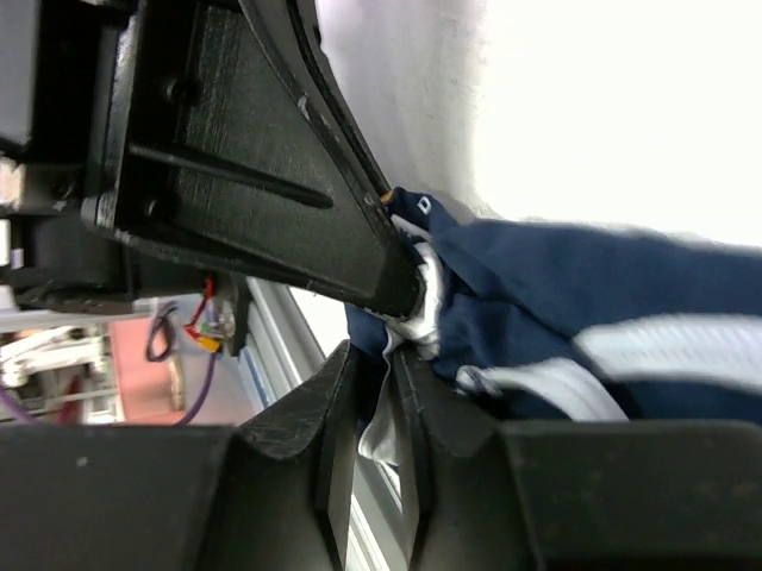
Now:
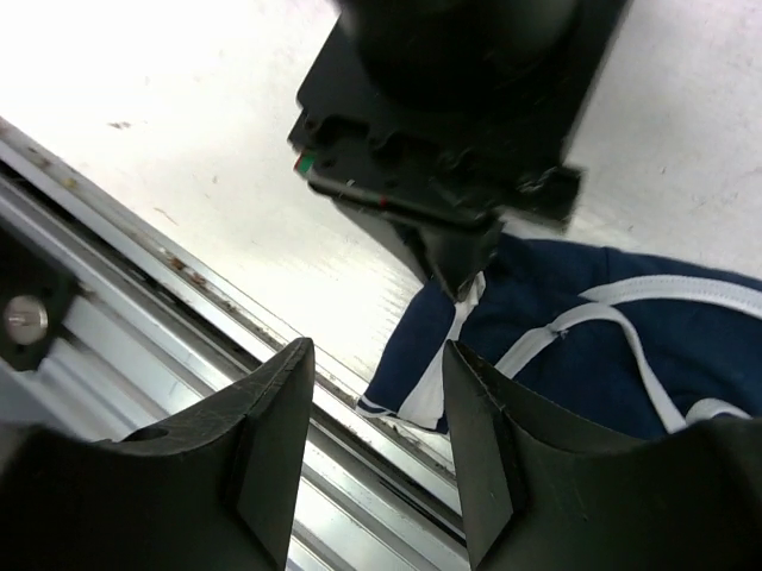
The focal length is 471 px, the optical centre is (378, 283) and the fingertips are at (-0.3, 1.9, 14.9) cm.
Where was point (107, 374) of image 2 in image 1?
[262, 364]
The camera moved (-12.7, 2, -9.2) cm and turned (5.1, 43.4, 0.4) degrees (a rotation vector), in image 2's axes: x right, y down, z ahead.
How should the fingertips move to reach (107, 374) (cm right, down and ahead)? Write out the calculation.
Match in image 1: (262, 364)
Lens distortion: small
Corrected for the turn = (262, 364) rotated by (-5.1, -43.4, -0.4) degrees = (-370, 499)
Parallax in x = -370 - 107 = -477 px
Pixels from centre = -370 - 378 = -748 px
Depth = (focal length × move right - pixels from centre × move ahead) / parallax = (471 × (-12.7) - (-748) × (-9.2)) / (-477) = (-5981.7 - 6881.6) / (-477) = -12863.3 / (-477) = 27.0 cm
Right of the camera ≈ -15.7 cm
Down from the camera ≈ 5.2 cm
From the fingertips = (right, down, depth) - fingertips = (-15.7, 5.2, 27.0) - (-0.3, 1.9, 14.9) = (-15.4, 3.3, 12.1) cm
Would the fingertips close on that exact spot? no
